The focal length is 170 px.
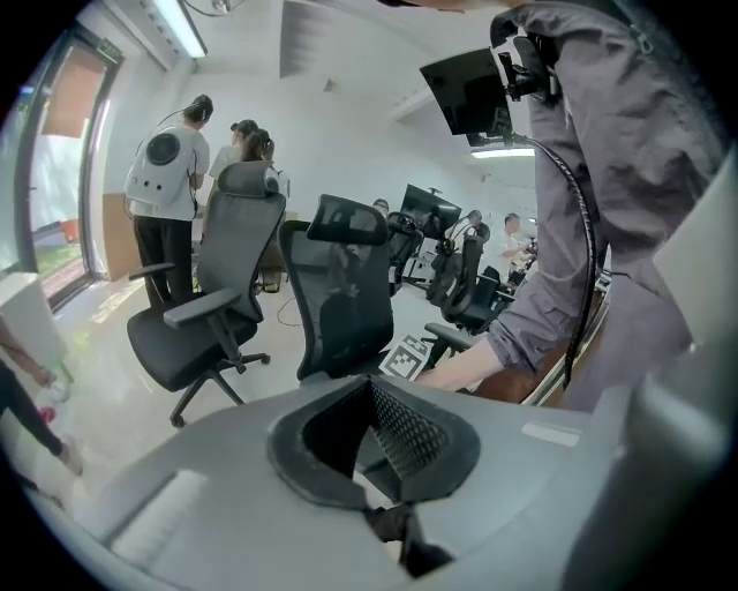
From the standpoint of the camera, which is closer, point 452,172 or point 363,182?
point 363,182

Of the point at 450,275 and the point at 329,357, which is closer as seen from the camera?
the point at 329,357

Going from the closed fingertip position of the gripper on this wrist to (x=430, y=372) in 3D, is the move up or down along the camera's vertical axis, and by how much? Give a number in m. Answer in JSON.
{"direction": "down", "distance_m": 0.110}

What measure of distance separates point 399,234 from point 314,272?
1115mm

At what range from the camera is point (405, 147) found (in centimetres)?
240.7

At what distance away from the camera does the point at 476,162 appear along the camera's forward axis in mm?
2952

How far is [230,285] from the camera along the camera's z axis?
670mm

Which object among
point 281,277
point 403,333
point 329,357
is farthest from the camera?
point 281,277

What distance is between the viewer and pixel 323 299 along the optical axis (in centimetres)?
60.9

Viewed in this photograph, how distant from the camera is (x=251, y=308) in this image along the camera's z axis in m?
0.689

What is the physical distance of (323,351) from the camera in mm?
586

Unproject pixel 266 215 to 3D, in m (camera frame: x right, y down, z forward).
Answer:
(-0.424, -0.309, 0.630)

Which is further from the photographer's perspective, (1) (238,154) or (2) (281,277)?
(2) (281,277)

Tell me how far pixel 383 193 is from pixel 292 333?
242.9 centimetres

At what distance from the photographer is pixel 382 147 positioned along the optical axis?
2.275 m

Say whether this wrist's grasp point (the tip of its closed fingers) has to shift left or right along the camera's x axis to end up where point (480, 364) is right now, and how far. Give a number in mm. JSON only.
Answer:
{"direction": "right", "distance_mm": 197}

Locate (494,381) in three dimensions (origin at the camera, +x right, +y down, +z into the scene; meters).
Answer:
(0.705, 0.519, 0.788)

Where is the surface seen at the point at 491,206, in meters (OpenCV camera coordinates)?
(3.139, -2.141, 3.650)

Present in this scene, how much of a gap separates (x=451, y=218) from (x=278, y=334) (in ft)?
10.954

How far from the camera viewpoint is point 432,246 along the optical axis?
342.1 cm

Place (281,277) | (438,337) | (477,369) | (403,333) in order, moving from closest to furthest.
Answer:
(477,369)
(438,337)
(403,333)
(281,277)

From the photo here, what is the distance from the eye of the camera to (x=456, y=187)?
3.127 metres

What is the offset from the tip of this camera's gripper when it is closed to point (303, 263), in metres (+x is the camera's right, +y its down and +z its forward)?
(-0.231, -0.142, 0.461)

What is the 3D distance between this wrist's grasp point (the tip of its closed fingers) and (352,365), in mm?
659

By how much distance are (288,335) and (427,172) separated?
3.366m

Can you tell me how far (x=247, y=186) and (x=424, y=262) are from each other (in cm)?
333.9

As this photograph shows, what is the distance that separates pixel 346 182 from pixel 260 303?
2.003 m
